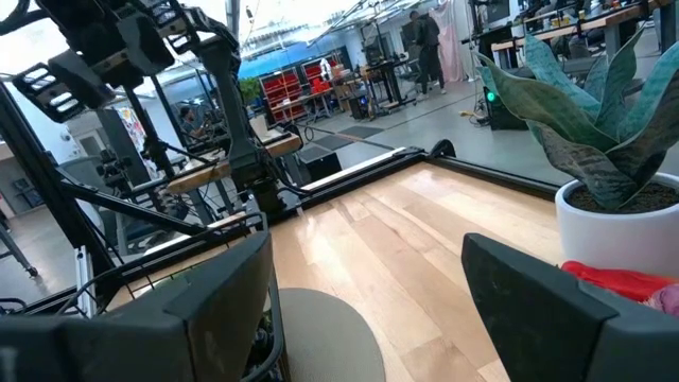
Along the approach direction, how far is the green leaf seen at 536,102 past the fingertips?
The green leaf seen at 536,102 is 19.0 centimetres ahead.
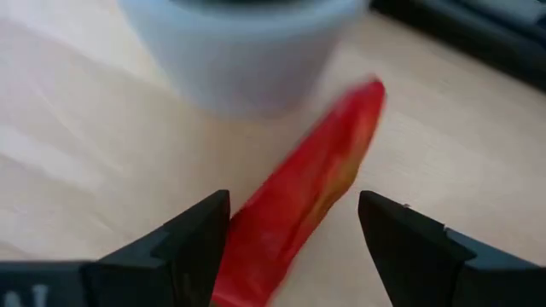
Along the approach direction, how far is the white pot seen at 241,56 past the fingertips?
The white pot seen at 241,56 is 1.4 centimetres ahead.
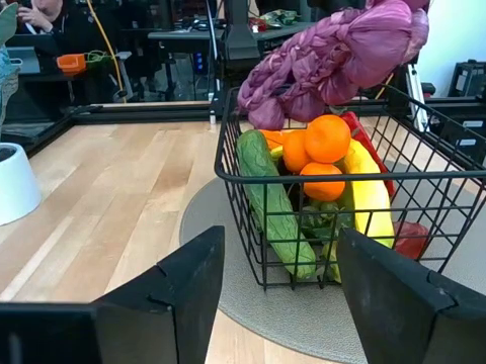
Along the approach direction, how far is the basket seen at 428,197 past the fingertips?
The basket seen at 428,197 is 28.8 centimetres ahead.
